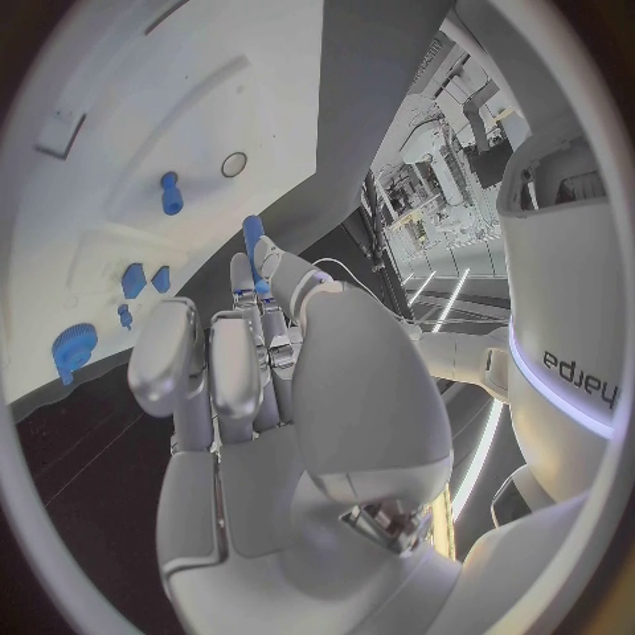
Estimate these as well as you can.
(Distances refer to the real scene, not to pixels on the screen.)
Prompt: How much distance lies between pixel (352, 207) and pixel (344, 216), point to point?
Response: 0.050 m

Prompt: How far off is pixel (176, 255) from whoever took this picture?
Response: 0.156 m

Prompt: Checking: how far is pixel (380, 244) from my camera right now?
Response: 0.631 m

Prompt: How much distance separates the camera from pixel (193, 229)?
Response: 0.146 m

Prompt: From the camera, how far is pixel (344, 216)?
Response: 0.571 m

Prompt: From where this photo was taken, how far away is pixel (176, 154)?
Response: 0.073 m

